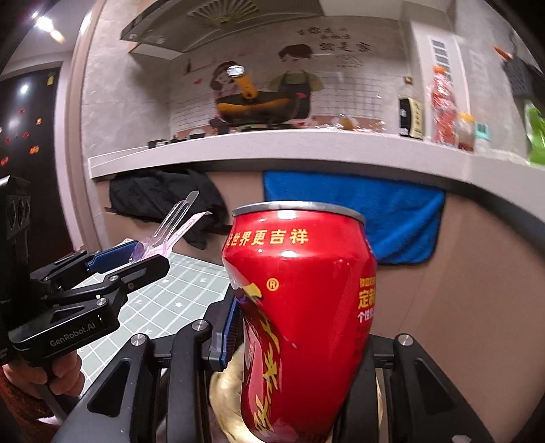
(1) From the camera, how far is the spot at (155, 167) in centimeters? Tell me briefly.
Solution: 52.5 centimetres from the camera.
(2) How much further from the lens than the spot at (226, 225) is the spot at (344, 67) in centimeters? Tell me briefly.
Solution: Roughly 17.0 centimetres.
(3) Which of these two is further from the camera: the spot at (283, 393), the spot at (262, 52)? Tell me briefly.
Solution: The spot at (262, 52), by depth.
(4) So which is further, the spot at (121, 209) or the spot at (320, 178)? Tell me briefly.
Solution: My answer is the spot at (121, 209).
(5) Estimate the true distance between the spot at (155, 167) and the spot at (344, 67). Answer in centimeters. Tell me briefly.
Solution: Around 86.8 centimetres, point to point.
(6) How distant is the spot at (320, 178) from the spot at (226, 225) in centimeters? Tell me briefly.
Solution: It comes to 25.6 centimetres.
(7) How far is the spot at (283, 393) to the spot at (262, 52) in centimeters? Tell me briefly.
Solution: That's roughly 119.7 centimetres.
